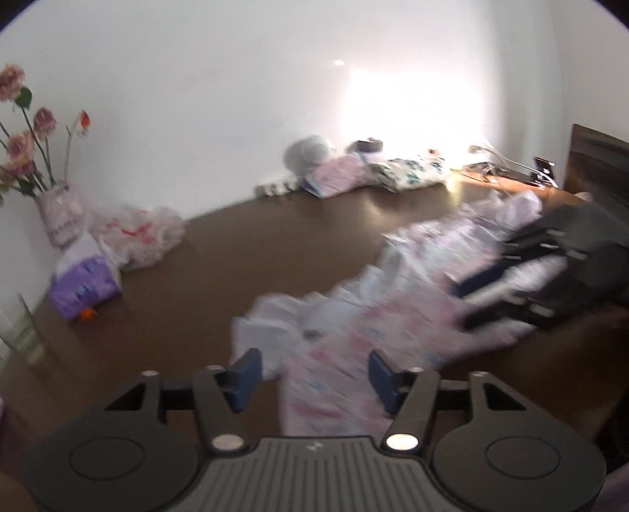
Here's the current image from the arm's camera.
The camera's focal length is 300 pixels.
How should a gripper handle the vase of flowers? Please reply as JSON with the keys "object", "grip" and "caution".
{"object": "vase of flowers", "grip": "hold the body of the vase gently and keep it upright", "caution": "avoid squeezing the stems or blooms, and move slowly so it does not tip over"}
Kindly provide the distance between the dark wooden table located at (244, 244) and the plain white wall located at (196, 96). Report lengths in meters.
I get 0.42 m.
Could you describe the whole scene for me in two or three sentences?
A dark gripper with blue-tipped jaws faces a brown wooden surface set against a white wall, with crumpled white and pink patterned material in the middle and another dark gripper reaching in from the right. On the left are a vase of pink flowers, a clear plastic bag, a purple and white package and a clear glass. Small patterned bundles and some cables sit toward the back, where bright light reflects off the wall.
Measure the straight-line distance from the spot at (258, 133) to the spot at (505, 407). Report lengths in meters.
My estimate is 0.76 m.
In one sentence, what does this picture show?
Two dark robotic grippers are at a brown wooden table holding crumpled pink and white material, with a vase of flowers and assorted small items around it.
